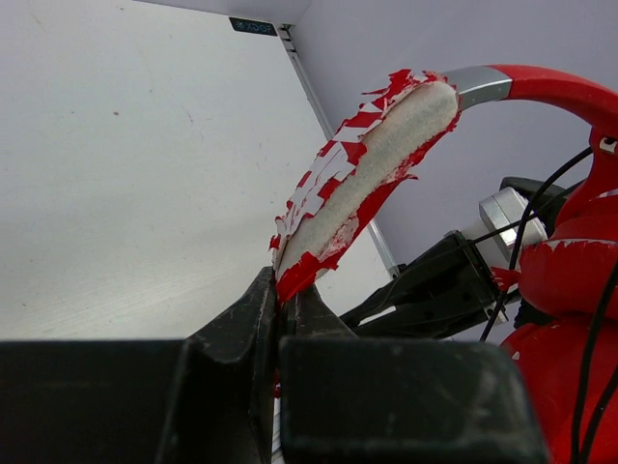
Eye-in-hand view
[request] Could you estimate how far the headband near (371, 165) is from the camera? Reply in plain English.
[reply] It's 10.1 cm away.
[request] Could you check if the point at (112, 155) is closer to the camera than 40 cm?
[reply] No
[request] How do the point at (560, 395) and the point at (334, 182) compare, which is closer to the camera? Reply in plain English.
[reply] The point at (334, 182) is the nearer one.
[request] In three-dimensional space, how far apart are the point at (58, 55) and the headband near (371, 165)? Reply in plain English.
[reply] They're about 60.6 cm apart.
